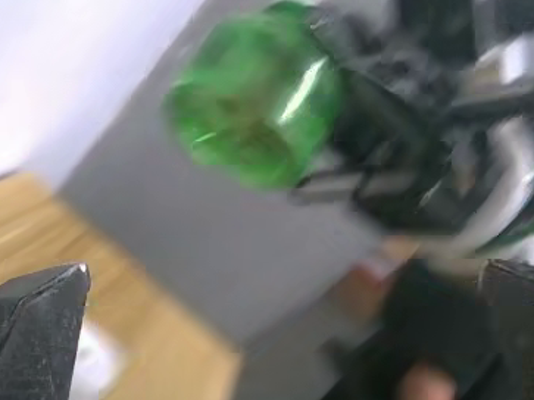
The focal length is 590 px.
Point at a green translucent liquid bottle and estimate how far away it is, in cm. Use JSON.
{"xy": [255, 106], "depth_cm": 17.5}
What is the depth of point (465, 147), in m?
0.22
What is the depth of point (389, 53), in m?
0.23
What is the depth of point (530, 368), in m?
0.09
